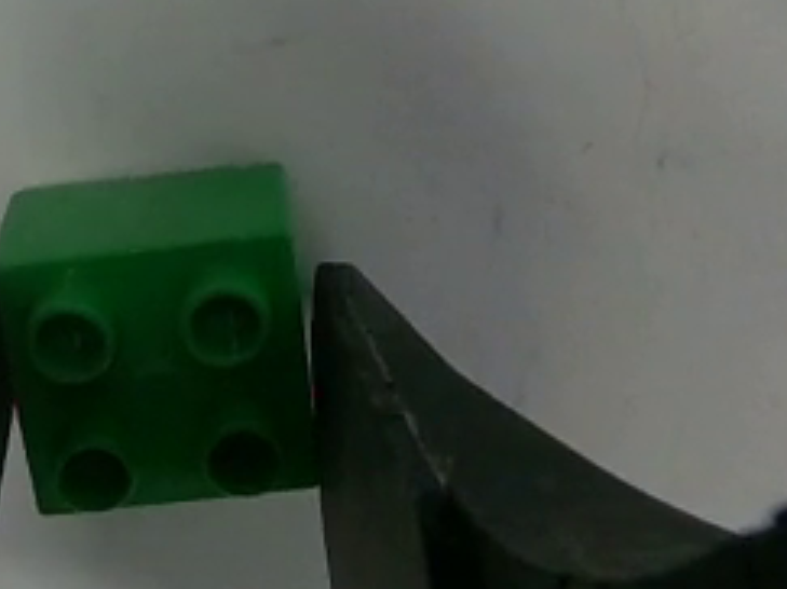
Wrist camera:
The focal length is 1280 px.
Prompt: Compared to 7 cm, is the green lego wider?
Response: no

